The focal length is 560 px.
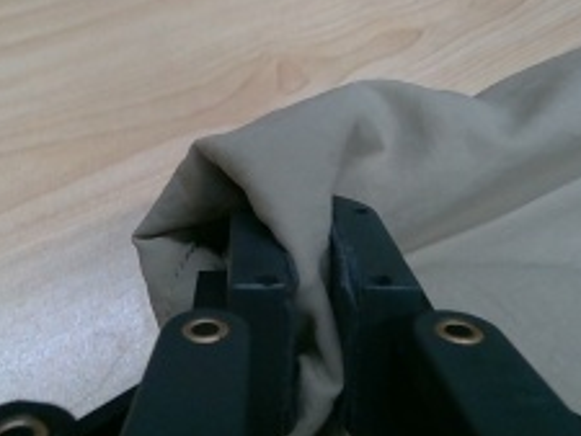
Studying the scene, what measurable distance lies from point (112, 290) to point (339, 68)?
0.112 meters

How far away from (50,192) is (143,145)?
3.2 cm

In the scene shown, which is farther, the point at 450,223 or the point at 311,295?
the point at 450,223

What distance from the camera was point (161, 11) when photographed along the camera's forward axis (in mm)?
203

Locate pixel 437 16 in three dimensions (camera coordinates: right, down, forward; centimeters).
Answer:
(5.7, -7.9, 22.4)

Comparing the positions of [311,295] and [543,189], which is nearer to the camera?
[311,295]

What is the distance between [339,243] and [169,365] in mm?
37

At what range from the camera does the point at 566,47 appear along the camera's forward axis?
22.7 cm

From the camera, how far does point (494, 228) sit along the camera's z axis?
0.573 ft

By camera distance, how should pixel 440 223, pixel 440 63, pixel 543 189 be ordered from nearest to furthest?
pixel 440 223 < pixel 543 189 < pixel 440 63

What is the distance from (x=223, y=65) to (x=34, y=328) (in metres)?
0.107

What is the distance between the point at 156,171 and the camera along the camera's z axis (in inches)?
6.67

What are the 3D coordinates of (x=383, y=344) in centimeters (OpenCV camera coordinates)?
(1.3, 1.8, 8.0)

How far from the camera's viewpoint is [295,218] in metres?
0.096

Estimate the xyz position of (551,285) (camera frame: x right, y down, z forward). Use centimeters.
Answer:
(7.6, 2.0, 17.1)

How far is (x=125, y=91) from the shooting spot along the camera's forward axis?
0.182 m

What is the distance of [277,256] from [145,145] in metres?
0.099

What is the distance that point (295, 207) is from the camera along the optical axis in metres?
0.097

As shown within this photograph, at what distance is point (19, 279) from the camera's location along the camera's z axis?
5.74 inches

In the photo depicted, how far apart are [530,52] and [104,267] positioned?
0.177 meters

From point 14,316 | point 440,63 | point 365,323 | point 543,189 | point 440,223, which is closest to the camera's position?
point 365,323

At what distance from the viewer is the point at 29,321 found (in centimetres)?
14.1
